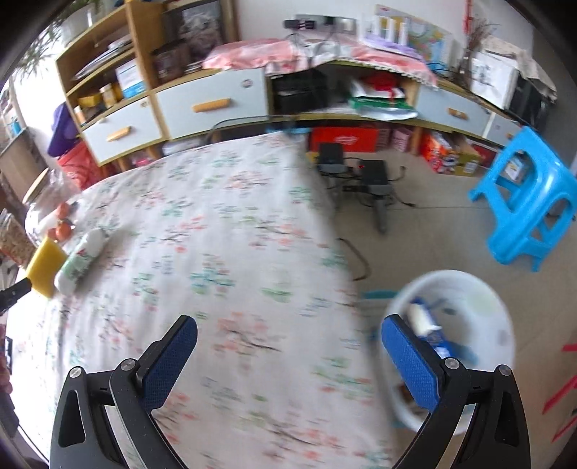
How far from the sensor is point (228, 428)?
0.133 metres

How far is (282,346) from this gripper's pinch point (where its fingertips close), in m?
0.058

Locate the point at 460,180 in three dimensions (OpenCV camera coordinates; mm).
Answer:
(800, -346, 772)

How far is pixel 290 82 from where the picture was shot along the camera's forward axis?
555 mm

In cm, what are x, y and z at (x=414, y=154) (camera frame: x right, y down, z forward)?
(58.4, -46.5, 84.9)

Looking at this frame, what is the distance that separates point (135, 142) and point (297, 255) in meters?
0.831

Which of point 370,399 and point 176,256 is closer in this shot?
point 370,399

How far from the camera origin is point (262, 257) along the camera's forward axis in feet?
0.719

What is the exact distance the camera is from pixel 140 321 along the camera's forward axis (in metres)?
0.185

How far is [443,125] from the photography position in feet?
2.143

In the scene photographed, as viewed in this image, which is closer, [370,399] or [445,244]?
[370,399]

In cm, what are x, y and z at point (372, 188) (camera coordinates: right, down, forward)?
(23.3, -18.3, 57.6)

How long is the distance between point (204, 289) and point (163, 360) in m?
0.137

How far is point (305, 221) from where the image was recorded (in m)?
0.241

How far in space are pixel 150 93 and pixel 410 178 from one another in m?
1.014

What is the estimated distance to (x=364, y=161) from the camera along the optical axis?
1.951ft

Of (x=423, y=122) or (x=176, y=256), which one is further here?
(x=423, y=122)

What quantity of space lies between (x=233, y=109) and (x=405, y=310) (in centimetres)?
72.1

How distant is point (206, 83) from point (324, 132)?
47.8 cm

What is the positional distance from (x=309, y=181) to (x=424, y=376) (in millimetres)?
267

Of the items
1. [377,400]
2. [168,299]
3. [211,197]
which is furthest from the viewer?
[211,197]

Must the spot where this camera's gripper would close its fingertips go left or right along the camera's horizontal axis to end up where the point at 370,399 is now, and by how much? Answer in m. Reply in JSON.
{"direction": "right", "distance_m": 0.063}

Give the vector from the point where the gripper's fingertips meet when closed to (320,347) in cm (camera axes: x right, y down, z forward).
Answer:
(2.4, 3.9, 4.1)

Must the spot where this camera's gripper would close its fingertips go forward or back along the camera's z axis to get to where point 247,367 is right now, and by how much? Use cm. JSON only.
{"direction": "forward", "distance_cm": 3.4}

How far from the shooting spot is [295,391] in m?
0.151

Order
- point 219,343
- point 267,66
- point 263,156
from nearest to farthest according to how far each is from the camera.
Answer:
point 219,343 → point 263,156 → point 267,66

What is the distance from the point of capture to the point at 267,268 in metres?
0.213
